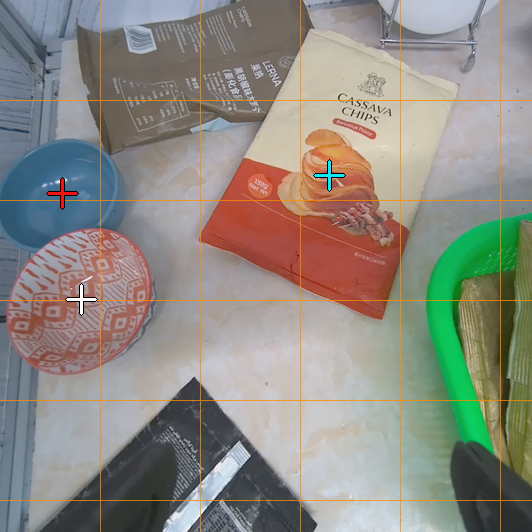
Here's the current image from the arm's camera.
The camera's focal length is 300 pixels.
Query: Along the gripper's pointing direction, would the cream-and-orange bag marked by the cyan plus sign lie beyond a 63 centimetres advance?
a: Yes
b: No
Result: b
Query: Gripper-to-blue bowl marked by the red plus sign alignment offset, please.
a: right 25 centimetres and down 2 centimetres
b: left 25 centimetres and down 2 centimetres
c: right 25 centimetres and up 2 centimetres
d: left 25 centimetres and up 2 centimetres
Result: d
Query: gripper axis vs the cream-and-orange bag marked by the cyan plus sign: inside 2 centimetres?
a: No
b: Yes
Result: a
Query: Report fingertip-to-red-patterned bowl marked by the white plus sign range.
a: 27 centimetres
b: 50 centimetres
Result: a
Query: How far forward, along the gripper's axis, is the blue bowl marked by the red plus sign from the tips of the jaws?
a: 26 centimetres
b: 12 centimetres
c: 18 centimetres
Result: a
